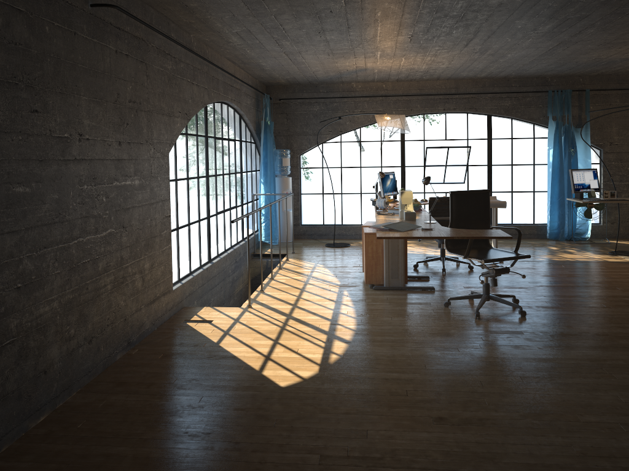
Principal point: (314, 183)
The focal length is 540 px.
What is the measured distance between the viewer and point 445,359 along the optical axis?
3.51 m

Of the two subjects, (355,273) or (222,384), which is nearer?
(222,384)

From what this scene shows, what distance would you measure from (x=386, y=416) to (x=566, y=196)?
6.54m

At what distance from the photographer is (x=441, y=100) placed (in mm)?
8549

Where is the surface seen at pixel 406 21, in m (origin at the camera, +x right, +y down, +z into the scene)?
(0.82, -1.43, 4.81)

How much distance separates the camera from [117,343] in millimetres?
3611

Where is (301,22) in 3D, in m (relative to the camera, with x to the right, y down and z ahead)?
(-0.11, -1.41, 4.79)

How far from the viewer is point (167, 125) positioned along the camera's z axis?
179 inches

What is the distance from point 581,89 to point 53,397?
26.7 ft

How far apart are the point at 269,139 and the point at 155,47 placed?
3.78 metres

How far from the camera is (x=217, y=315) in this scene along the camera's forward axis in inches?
181

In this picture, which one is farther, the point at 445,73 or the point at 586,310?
the point at 445,73

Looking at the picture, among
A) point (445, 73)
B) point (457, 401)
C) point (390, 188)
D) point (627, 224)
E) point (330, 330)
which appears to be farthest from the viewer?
point (627, 224)

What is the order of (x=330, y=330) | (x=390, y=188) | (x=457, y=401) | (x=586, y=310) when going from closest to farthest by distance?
(x=457, y=401)
(x=330, y=330)
(x=586, y=310)
(x=390, y=188)

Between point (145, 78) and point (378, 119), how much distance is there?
3.41 meters

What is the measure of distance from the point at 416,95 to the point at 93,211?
6112mm

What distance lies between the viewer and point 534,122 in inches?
331

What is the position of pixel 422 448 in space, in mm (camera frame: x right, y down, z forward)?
(487, 1199, 2449)

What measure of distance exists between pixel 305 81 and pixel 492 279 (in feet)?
15.8

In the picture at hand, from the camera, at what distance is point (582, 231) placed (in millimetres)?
8250

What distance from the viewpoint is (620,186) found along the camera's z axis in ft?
27.3

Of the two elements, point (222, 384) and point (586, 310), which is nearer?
point (222, 384)

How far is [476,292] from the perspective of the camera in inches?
190
